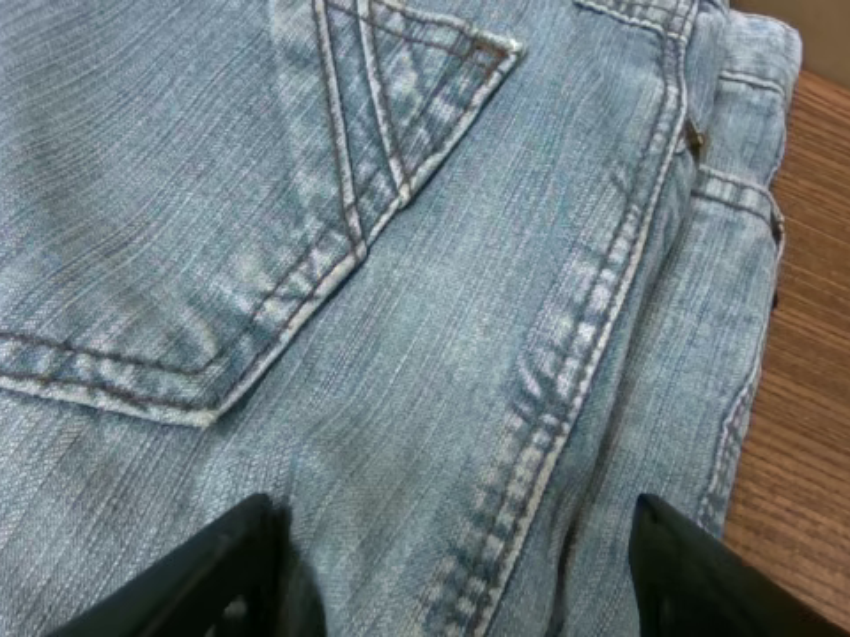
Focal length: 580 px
1. I need to point straight at the jeans located at <339, 248>. How much left/right, how much up/down (cm)? Don't use digits.
Left by three centimetres, up by three centimetres.
2. How far ahead, along the approach direction, is the jeans located at <339, 248> from the gripper fingers (cm)? Don't use digits.
Five centimetres.
